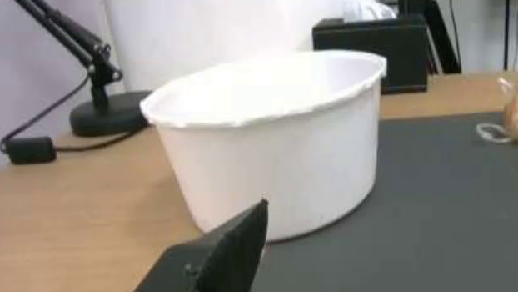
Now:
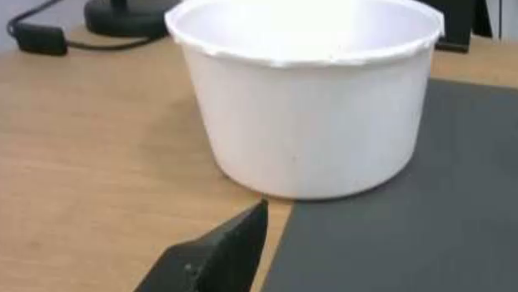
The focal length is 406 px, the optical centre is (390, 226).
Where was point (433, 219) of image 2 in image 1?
[392, 236]
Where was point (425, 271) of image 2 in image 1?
[385, 279]
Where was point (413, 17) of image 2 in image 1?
[360, 66]
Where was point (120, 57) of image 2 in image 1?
[105, 152]
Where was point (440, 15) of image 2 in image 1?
[384, 59]
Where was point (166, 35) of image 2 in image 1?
[144, 125]
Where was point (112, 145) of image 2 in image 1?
[101, 228]
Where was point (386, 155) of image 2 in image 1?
[345, 188]
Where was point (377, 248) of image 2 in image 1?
[342, 268]
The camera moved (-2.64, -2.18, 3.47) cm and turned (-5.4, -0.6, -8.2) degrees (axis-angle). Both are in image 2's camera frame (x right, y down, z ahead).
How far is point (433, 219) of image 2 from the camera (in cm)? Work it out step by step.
Match in image 1: (392, 236)
Lens distortion: small
Corrected for the turn = (392, 236) rotated by (5.4, 0.6, 8.2) degrees = (398, 198)
Shift in x = 398 - 433 = -35 px
Pixels from centre = 398 - 390 = 8 px
Depth = (focal length * move right - pixels from centre * move ahead) / shift = (406 * (-2.64) - 8 * 3.47) / (-35) = (-1071.84 - 27.76) / (-35) = -1099.6 / (-35) = 31.4 cm
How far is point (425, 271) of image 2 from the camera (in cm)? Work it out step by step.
Match in image 1: (385, 279)
Lens distortion: small, but non-square pixels can throw off triangulation
Depth ~ 26.9 cm
